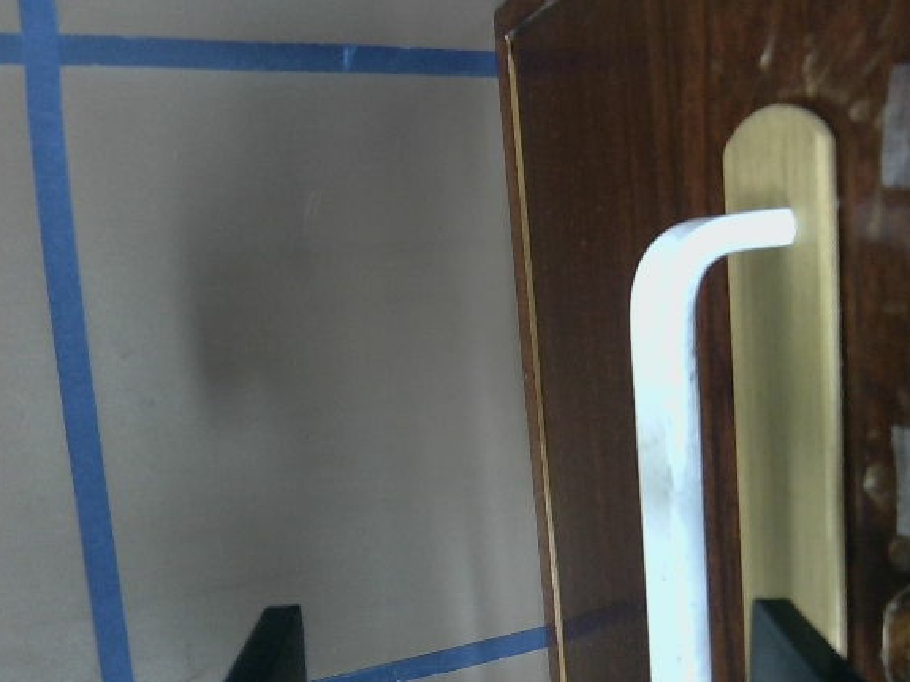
For the tool to point directly at the handle at (670, 480), does it move up or down in the camera picture?
Up.
In this wrist-cam shot, is the handle at (670, 480) right of the fingers? Answer yes or no.
Yes.
Quick one: depth of the handle at (670, 480)?
~14.7 cm.
